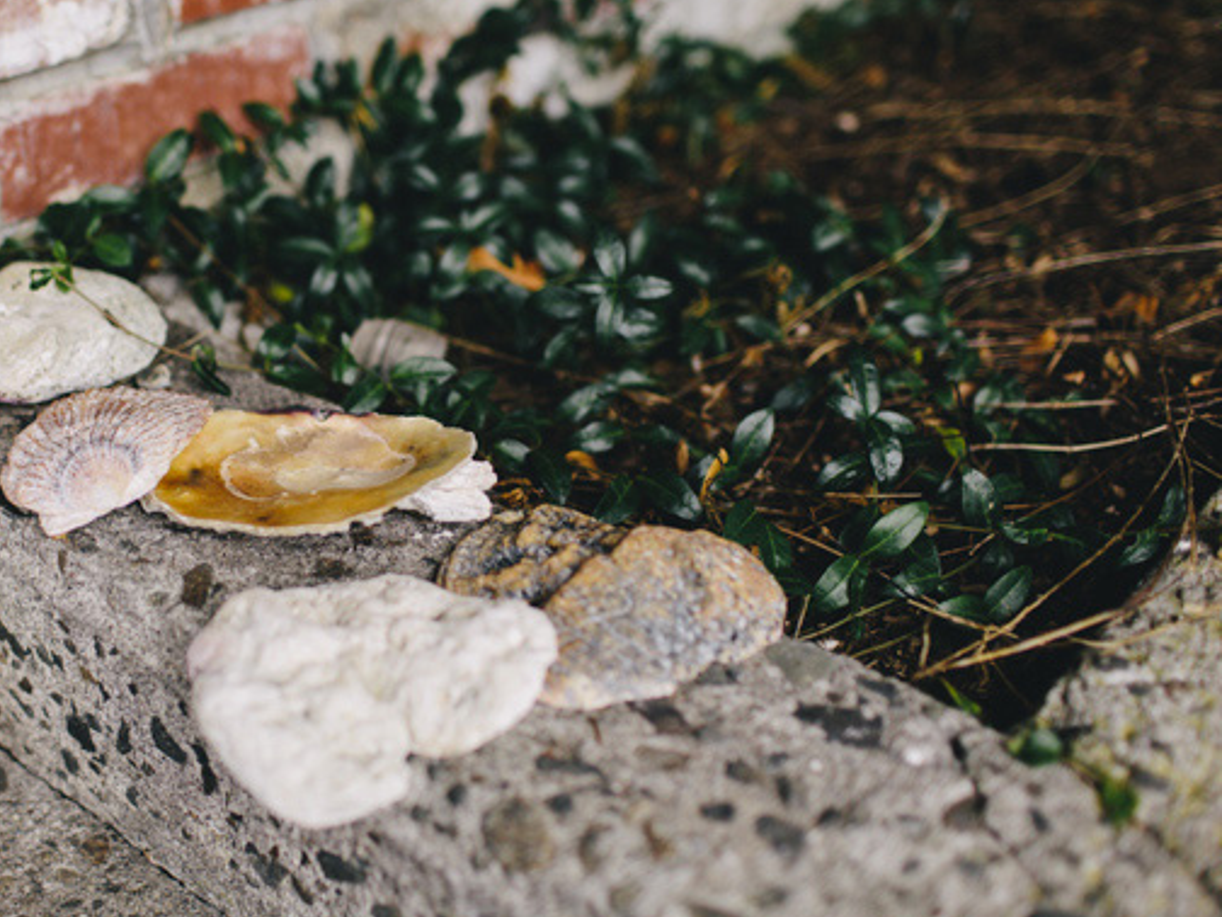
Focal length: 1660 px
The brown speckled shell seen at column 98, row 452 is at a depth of 24.5 inches.
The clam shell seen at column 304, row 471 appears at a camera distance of 25.0 inches.
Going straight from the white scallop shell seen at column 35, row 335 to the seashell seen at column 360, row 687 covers 8.9 inches.
